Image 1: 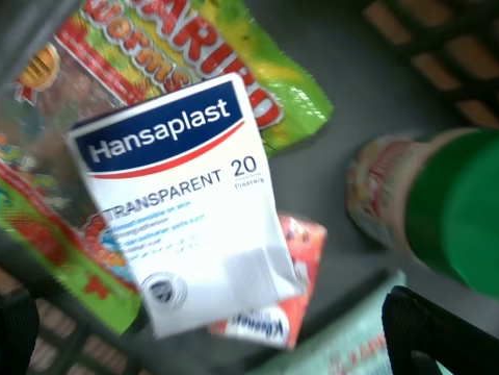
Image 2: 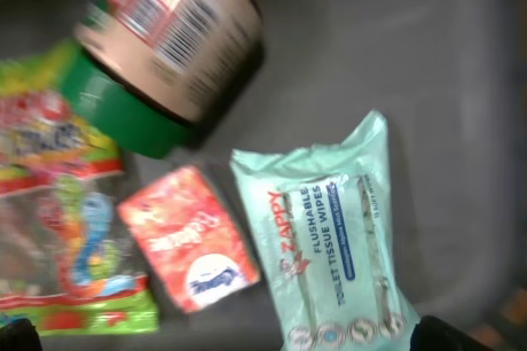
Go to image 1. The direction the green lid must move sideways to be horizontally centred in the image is left.
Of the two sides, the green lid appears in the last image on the left.
